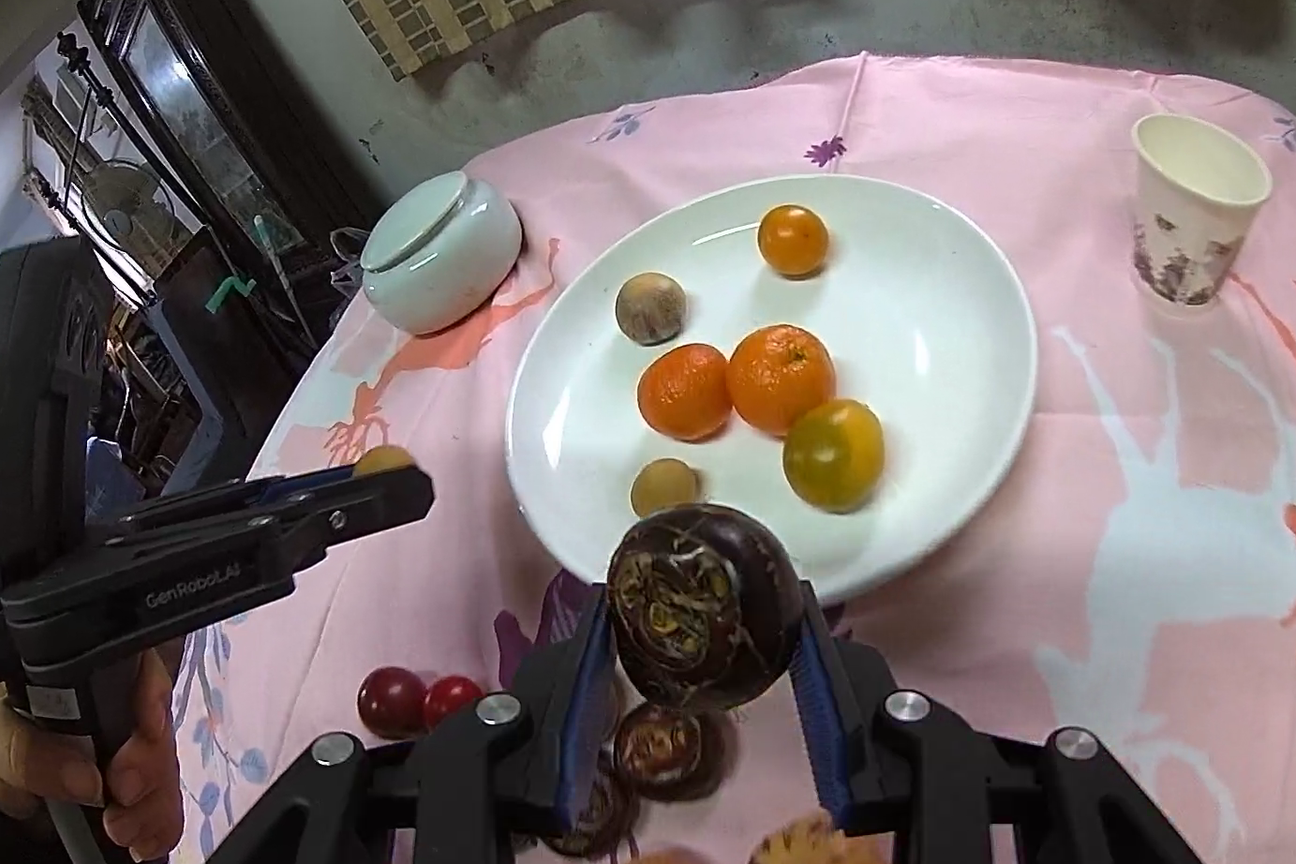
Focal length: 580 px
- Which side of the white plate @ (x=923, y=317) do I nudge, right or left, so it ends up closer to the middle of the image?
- right
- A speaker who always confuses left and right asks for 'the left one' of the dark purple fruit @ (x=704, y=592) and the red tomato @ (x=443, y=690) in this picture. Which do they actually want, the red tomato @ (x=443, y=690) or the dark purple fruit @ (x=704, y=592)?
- the dark purple fruit
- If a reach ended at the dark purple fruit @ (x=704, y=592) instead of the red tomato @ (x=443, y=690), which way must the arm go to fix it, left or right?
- left
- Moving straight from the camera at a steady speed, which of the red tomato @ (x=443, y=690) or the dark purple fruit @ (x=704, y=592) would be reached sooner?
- the dark purple fruit
